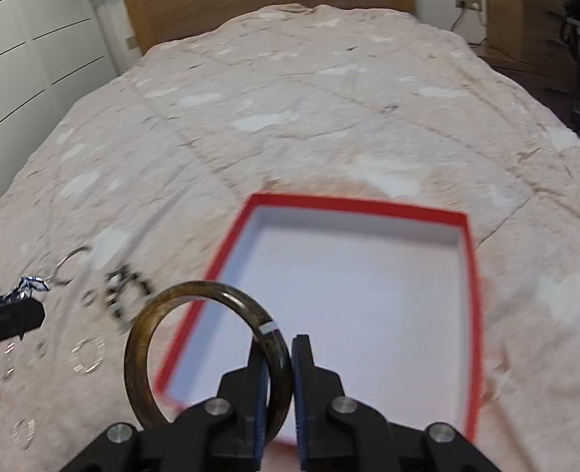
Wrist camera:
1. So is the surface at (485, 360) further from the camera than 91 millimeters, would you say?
yes
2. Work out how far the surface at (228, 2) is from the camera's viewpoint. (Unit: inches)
53 inches
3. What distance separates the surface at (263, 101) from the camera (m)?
0.60 meters
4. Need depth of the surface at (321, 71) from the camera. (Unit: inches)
28 inches
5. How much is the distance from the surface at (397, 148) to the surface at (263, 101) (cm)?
32 centimeters
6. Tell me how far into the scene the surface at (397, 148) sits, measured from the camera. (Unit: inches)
16 inches
